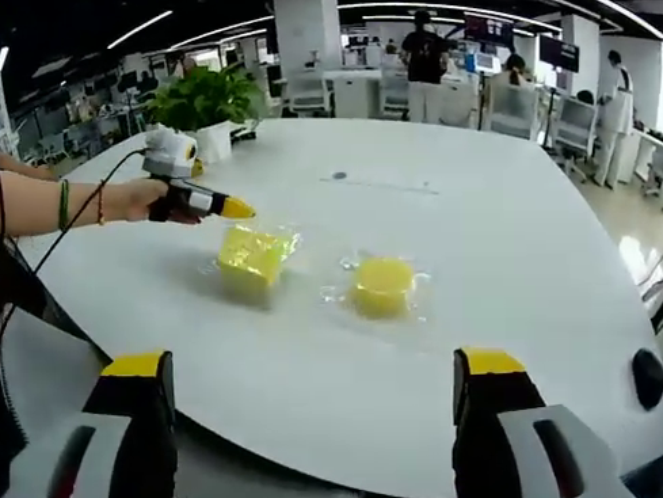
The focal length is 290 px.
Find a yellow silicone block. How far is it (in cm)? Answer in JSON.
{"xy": [381, 291], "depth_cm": 34.4}
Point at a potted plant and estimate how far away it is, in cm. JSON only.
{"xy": [224, 105], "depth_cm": 77.5}
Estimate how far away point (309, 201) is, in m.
0.610
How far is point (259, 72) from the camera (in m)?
5.109
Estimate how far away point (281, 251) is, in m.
0.416
